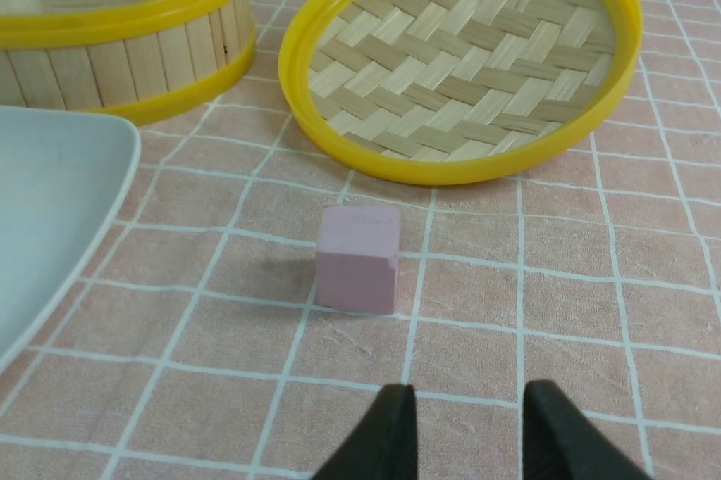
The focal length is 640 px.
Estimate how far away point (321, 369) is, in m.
0.260
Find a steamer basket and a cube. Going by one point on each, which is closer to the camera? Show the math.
Steamer basket: at (446, 90), depth ≈ 40.9 cm
Cube: at (359, 236), depth ≈ 26.9 cm
Compare the depths: 26.9 < 40.9
Closer: cube
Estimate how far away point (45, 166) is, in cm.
32.9
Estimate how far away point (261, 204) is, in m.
0.332
